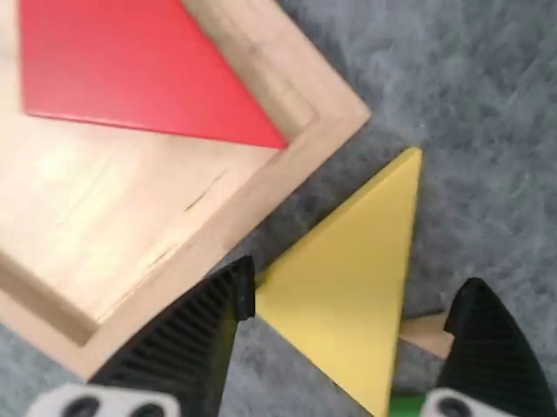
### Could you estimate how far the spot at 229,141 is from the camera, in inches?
about 4.3 inches

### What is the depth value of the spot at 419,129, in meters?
about 0.115 meters

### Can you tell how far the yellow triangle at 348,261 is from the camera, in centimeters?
about 11.8 centimeters

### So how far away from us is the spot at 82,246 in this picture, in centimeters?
about 12.4 centimeters

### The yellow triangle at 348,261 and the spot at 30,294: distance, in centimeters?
about 10.3 centimeters

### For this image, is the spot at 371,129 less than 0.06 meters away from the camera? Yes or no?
no

